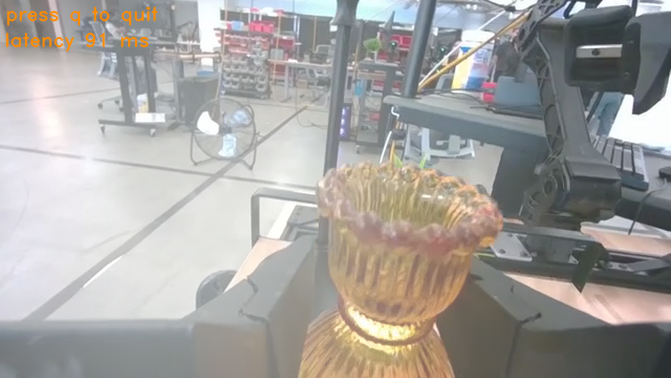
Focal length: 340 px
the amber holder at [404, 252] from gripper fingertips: 4 cm.
